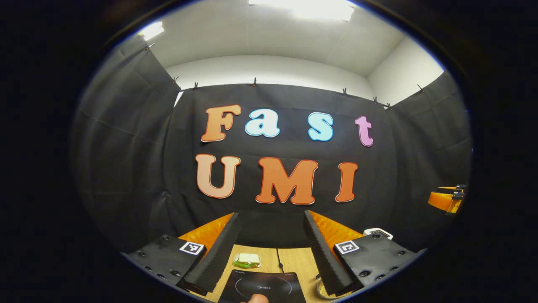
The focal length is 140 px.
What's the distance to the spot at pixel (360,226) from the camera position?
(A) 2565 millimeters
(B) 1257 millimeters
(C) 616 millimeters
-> (C) 616 millimeters
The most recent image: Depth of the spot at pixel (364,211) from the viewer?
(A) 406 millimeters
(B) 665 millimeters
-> (B) 665 millimeters
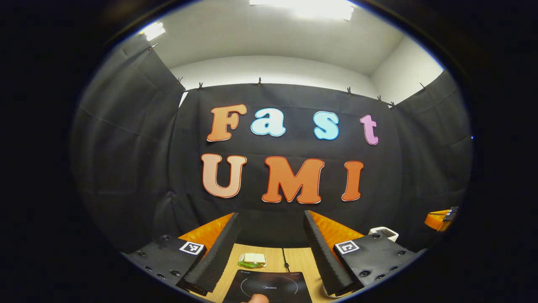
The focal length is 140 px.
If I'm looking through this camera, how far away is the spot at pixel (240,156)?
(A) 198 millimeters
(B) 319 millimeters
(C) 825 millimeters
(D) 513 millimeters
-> (C) 825 millimeters
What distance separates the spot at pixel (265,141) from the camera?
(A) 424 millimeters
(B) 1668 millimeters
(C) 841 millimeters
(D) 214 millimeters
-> (C) 841 millimeters
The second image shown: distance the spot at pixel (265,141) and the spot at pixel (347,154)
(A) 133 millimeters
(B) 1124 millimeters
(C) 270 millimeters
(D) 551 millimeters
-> (D) 551 millimeters
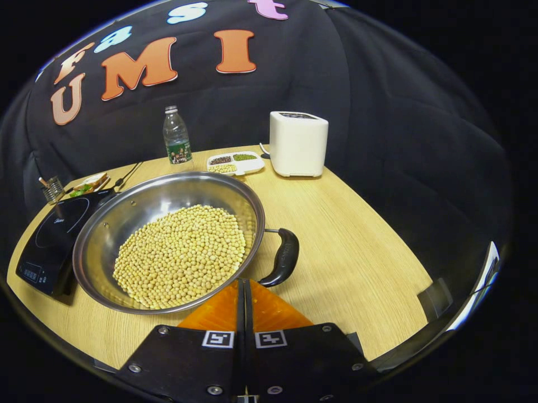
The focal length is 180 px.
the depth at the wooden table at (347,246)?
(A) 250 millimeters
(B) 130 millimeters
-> (A) 250 millimeters
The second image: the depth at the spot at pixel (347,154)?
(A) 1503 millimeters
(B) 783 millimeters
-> (B) 783 millimeters
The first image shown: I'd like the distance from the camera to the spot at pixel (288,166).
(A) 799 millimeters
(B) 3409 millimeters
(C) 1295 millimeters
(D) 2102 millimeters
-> (A) 799 millimeters
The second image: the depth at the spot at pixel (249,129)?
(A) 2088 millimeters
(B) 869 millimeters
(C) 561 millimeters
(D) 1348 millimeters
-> (B) 869 millimeters
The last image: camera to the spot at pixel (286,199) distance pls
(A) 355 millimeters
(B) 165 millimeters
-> (A) 355 millimeters
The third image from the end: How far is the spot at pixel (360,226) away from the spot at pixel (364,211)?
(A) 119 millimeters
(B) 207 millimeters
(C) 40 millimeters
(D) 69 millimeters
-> (A) 119 millimeters
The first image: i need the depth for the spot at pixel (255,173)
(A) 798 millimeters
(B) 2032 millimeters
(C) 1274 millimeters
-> (A) 798 millimeters
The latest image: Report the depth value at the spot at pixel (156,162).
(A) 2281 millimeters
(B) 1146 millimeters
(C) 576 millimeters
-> (C) 576 millimeters
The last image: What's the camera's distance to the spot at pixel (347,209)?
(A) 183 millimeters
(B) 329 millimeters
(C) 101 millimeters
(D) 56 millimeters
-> (B) 329 millimeters
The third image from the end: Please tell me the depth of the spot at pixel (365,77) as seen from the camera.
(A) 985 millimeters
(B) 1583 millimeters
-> (B) 1583 millimeters
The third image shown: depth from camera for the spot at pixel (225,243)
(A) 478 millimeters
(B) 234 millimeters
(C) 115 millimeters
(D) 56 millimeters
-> (B) 234 millimeters
